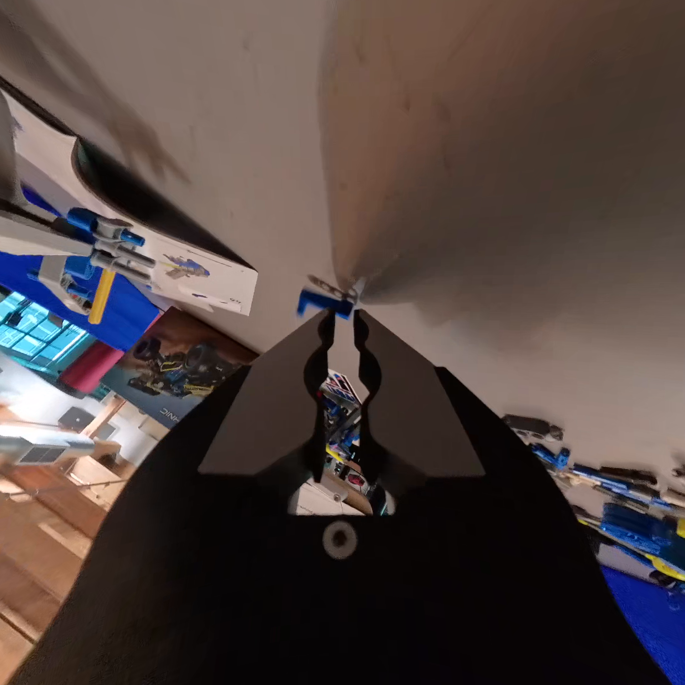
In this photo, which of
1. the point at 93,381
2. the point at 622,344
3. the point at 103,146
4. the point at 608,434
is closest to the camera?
the point at 622,344

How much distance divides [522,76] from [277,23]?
60mm

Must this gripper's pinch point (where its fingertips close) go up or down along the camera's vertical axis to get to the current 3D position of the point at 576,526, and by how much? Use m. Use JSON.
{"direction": "down", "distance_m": 0.050}

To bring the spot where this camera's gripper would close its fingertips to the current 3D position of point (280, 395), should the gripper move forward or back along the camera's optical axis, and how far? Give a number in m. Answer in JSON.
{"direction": "back", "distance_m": 0.067}

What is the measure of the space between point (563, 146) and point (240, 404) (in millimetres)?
99

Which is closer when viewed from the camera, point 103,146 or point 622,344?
point 622,344

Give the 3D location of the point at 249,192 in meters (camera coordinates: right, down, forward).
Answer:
(-0.042, -0.068, 0.130)

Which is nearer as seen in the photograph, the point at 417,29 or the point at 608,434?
the point at 417,29

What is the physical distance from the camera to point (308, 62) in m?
0.075

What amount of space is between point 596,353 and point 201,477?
0.129 meters

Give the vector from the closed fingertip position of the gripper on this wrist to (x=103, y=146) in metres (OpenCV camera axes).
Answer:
(-0.137, -0.098, 0.012)

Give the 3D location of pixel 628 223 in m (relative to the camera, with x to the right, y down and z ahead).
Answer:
(0.066, -0.027, 0.066)

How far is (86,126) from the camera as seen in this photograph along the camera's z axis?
0.157 m

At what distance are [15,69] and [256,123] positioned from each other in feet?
0.535

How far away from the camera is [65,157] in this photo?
195 mm

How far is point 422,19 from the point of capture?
0.188 ft

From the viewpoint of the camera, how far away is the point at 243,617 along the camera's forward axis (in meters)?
0.042

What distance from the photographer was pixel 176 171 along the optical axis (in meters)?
0.146

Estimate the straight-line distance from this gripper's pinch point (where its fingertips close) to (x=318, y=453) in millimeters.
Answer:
88

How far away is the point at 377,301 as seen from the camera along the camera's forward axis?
14.7 centimetres

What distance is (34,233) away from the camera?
0.380 ft

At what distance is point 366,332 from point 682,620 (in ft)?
1.384

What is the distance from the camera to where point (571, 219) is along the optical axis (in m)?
0.072

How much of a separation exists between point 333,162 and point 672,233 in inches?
3.51

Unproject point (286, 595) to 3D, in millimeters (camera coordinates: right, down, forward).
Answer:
(-9, 38, 44)

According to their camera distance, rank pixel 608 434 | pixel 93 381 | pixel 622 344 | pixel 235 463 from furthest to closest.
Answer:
pixel 93 381
pixel 608 434
pixel 622 344
pixel 235 463
